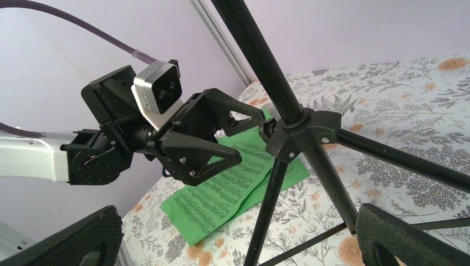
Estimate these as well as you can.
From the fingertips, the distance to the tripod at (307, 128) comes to 12.3 centimeters.
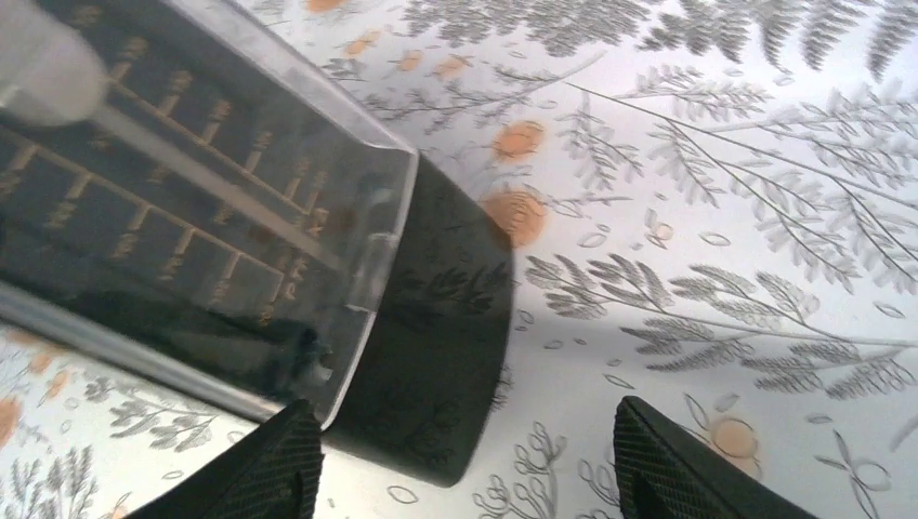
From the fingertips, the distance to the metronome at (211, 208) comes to 7.1 centimeters.
